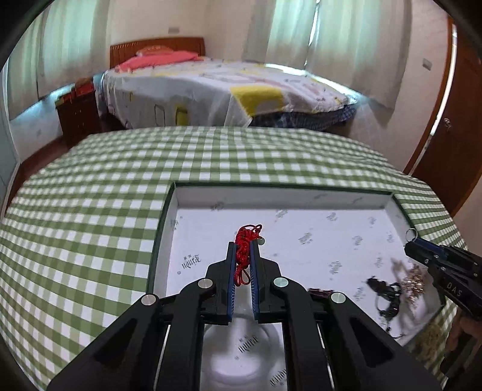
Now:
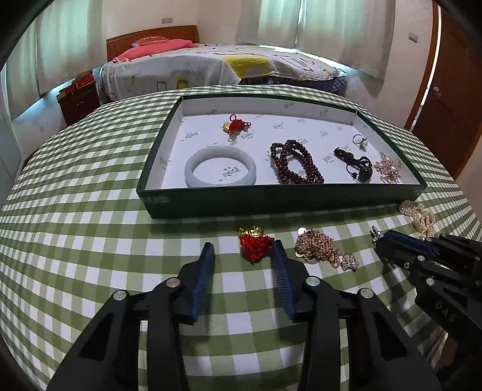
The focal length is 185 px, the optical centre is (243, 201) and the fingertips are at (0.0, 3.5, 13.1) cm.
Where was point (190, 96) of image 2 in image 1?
[186, 182]
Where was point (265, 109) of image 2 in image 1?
[289, 202]
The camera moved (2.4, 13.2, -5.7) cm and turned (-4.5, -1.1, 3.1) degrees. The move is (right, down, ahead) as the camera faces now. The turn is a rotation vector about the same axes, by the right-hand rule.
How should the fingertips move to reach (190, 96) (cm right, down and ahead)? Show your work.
Same point in image 1: (186, 182)
Lens distortion: too large to triangulate
Estimated depth ≈ 24.7 cm
Right of the camera ≈ -8.3 cm
Down from the camera ≈ -16.3 cm
From the fingertips = (right, down, depth) - fingertips = (-8.3, -16.3, 24.7) - (0.0, 3.5, 13.1) = (-8.3, -19.8, 11.6) cm
Is that point where the fingertips would close? no
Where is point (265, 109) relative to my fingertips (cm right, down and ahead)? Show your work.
Same point in image 1: (289, 202)
Lens distortion: too large to triangulate
Estimated depth ≈ 27.8 cm
Right of the camera ≈ 3.6 cm
Down from the camera ≈ -15.1 cm
From the fingertips = (right, down, depth) - fingertips = (3.6, -15.1, 27.8) - (0.0, 3.5, 13.1) = (3.6, -18.6, 14.7) cm
Is that point where the fingertips would close? no
